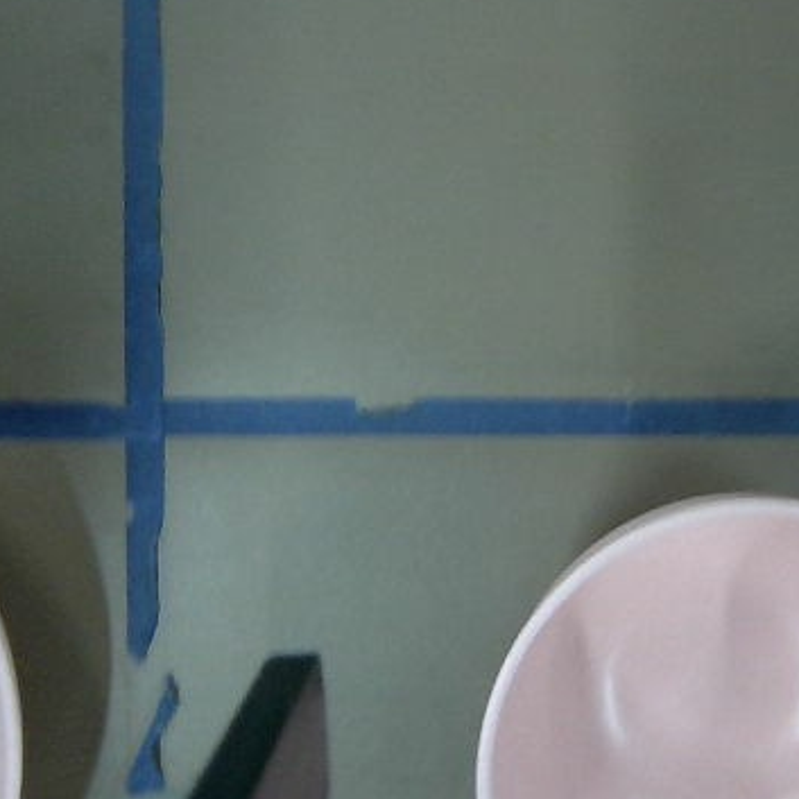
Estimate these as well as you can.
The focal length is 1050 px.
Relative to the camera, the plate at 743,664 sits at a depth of 0.278 meters.
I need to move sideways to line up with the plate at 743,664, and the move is 0.036 meters right.
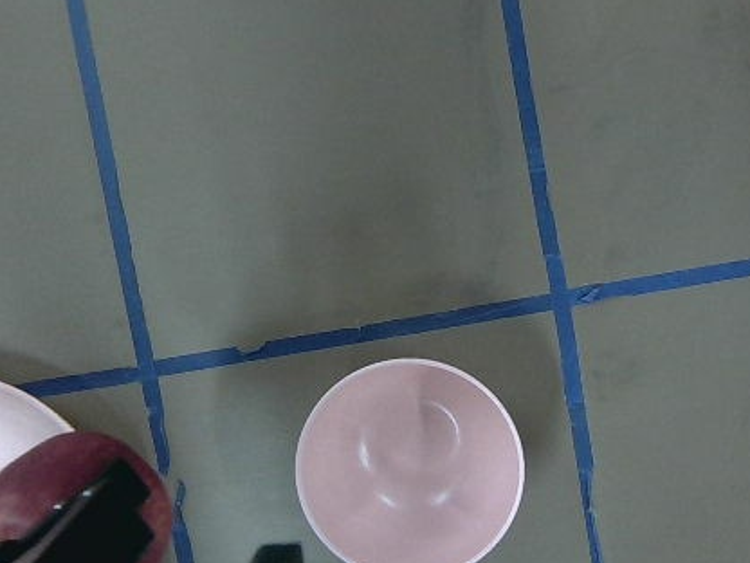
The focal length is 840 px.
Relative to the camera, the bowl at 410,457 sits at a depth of 0.493 meters.
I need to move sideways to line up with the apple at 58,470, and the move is 0.186 meters left.
